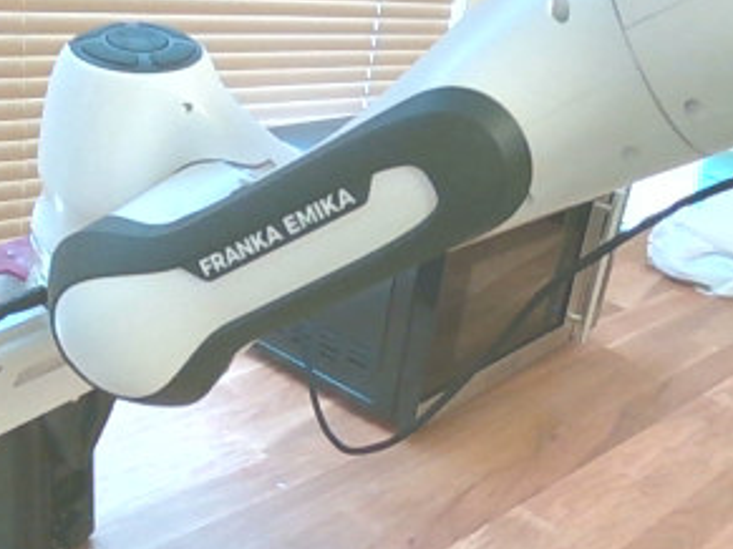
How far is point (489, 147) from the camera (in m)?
0.383
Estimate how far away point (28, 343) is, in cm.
59.5
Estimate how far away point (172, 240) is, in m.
0.443
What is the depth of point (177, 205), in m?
0.493
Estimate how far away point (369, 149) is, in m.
0.395
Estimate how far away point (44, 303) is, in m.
0.600
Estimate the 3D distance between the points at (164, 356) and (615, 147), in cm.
22.0
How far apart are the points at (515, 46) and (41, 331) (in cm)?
35.3
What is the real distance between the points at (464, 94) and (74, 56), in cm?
23.9
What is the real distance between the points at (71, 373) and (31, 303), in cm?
6.8
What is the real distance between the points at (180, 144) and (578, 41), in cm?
23.8
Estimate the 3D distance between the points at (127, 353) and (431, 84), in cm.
18.8
